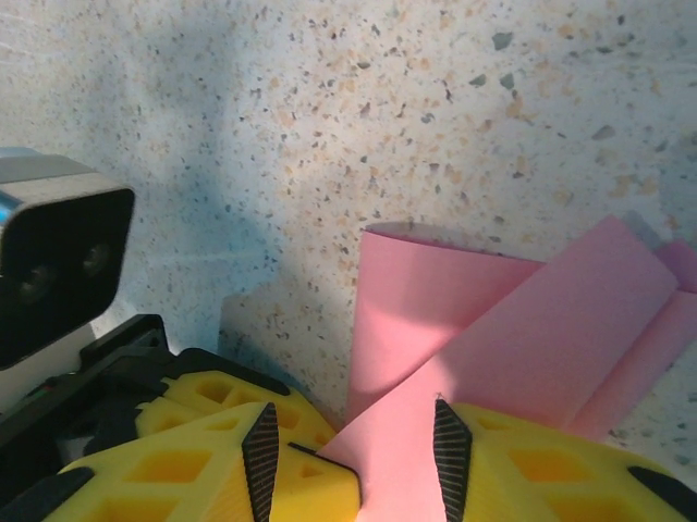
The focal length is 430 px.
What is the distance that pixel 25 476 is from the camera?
0.105 meters

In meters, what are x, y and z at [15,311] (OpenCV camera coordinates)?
(-0.077, 0.011, 0.097)

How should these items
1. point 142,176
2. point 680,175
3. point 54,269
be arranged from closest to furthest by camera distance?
point 680,175, point 54,269, point 142,176

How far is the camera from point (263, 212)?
0.149m

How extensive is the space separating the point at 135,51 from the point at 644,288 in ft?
0.709

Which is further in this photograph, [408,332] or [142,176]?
[142,176]

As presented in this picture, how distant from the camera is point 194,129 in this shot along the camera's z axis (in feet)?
0.557

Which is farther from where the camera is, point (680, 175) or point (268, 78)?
point (268, 78)

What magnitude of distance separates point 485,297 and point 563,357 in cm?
2.1

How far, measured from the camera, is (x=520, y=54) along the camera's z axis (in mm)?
89

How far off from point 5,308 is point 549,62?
0.128 metres

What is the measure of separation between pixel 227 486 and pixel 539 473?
5.0 cm

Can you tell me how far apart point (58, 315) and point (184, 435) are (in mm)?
61

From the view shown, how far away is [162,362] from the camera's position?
0.136 metres

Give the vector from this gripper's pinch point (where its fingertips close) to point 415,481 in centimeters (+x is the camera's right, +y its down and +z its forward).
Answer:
(1.5, 2.1, 1.5)

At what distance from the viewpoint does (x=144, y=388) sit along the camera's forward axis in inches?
4.92

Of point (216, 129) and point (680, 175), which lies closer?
point (680, 175)

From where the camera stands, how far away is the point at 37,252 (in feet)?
0.314

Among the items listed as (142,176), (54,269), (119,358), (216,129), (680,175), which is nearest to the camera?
(680,175)

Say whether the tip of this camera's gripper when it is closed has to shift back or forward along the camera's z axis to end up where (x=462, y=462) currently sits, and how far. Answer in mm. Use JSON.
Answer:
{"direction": "back", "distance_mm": 20}

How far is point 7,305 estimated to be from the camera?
0.094 m

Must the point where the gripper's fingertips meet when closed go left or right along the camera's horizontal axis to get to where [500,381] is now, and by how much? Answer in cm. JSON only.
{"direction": "right", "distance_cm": 3.2}

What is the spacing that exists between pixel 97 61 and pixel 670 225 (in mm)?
258

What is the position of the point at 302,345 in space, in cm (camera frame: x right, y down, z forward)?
(-1.6, 2.7, 14.5)

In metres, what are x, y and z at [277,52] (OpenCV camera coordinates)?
(-0.023, -0.068, 0.135)

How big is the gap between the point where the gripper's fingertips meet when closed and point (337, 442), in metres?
0.033

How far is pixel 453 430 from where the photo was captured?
3.10 inches
